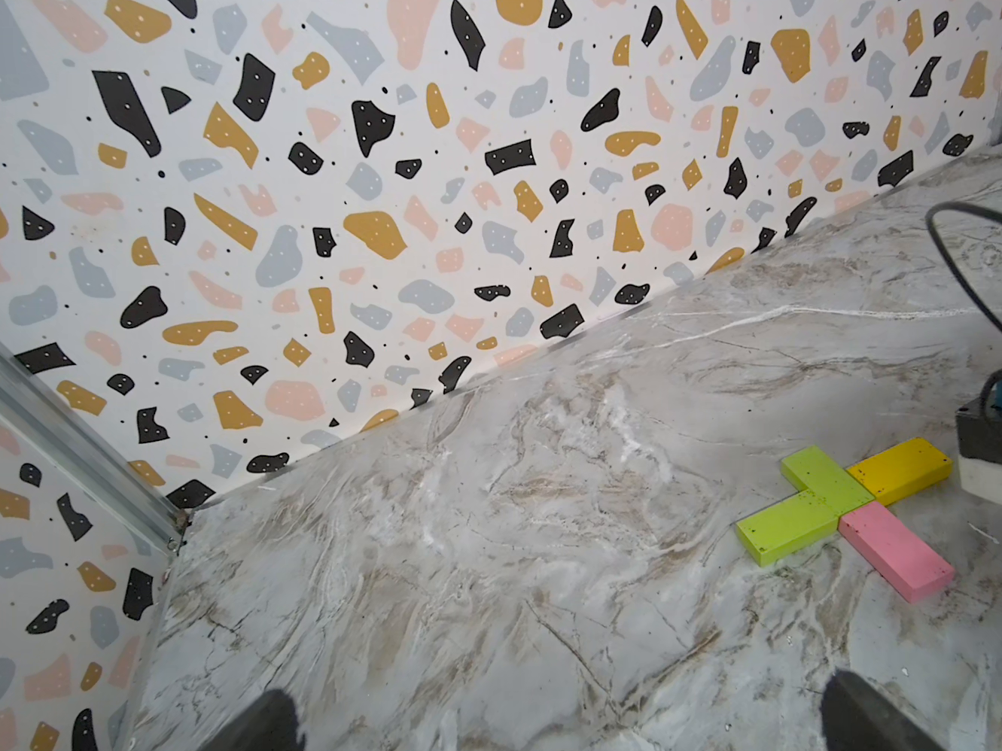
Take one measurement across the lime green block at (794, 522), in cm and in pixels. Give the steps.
Real size: about 6.4 cm
Endpoints: (746, 547), (827, 506)
Size in pixels = sqrt((827 - 746)^2 + (547 - 506)^2) = 91 px
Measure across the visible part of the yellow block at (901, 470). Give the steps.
Real size: about 5.9 cm
Endpoints: (865, 487), (940, 453)
Size in pixels = sqrt((940 - 865)^2 + (487 - 453)^2) = 82 px
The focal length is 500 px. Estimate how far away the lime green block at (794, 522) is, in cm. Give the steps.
Distance from the camera = focal length * real size / size in pixels = 500 * 6.4 / 91 = 35.2 cm
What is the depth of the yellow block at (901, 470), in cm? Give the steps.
Distance from the camera = focal length * real size / size in pixels = 500 * 5.9 / 82 = 36.0 cm
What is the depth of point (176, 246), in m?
0.45
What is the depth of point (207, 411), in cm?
53.8
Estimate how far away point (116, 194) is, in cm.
42.0
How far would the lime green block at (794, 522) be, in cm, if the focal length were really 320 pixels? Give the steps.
Distance from the camera = focal length * real size / size in pixels = 320 * 6.4 / 91 = 22.5 cm
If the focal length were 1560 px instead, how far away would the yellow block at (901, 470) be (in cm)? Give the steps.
Distance from the camera = focal length * real size / size in pixels = 1560 * 5.9 / 82 = 112.2 cm
